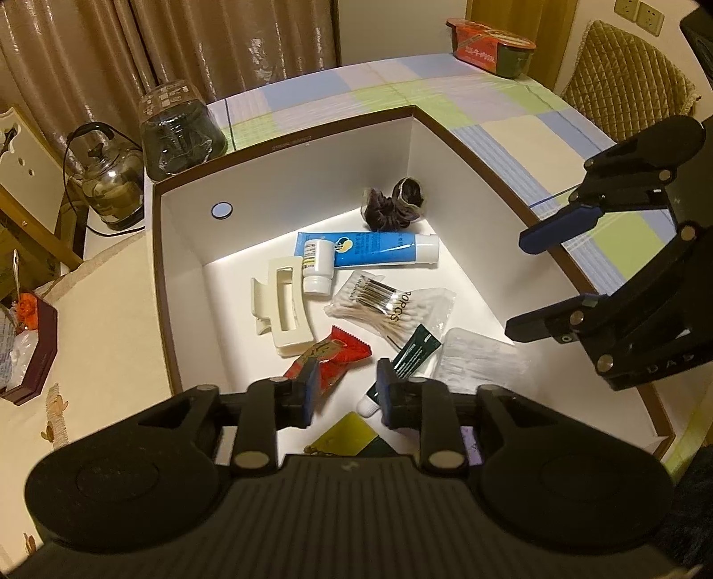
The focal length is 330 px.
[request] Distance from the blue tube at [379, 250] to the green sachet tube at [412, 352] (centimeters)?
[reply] About 10.2 centimeters
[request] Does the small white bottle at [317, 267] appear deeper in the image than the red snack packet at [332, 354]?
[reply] Yes
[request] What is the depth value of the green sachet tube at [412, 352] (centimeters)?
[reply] About 24.4 centimeters
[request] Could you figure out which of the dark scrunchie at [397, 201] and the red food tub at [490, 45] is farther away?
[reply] The red food tub
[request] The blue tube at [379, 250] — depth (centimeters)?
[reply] About 30.1 centimeters
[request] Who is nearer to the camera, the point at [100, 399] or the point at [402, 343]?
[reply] The point at [402, 343]
